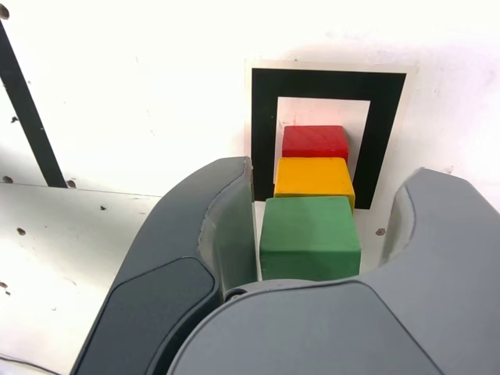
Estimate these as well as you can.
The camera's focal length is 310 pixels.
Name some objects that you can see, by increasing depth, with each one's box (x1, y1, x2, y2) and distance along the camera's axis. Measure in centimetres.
1. yellow block: [274, 158, 355, 210], 16.4 cm
2. red block: [282, 126, 348, 162], 19.6 cm

